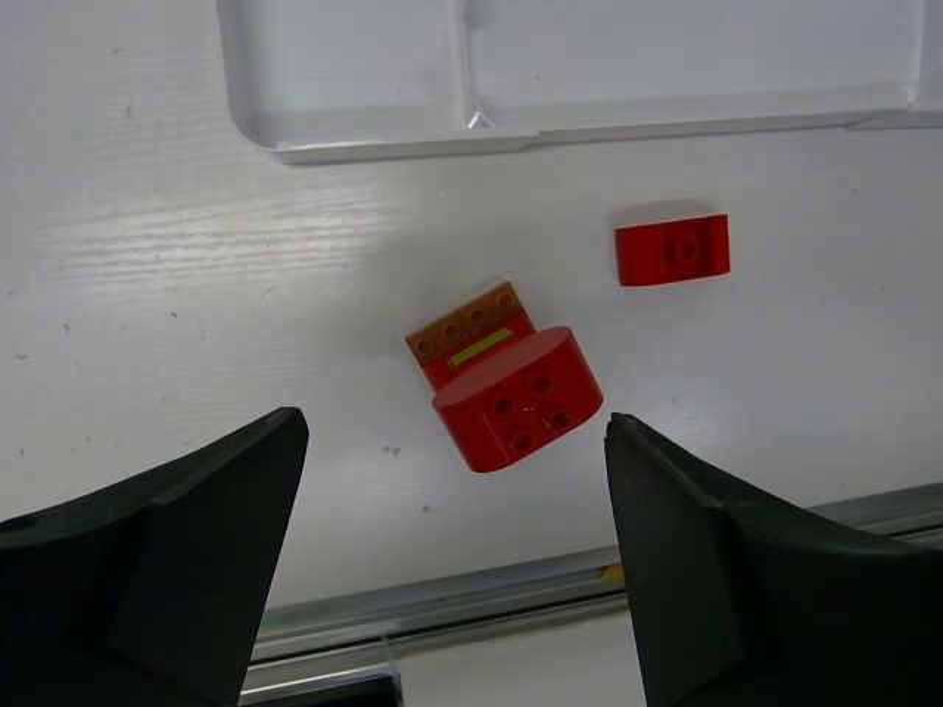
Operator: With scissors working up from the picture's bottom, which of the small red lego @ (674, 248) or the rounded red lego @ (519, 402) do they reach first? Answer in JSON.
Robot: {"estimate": "the rounded red lego"}
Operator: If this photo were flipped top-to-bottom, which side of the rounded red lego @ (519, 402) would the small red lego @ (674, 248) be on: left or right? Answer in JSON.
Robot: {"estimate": "right"}
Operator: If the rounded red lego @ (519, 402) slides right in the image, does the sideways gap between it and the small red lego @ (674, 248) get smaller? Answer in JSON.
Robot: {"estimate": "yes"}
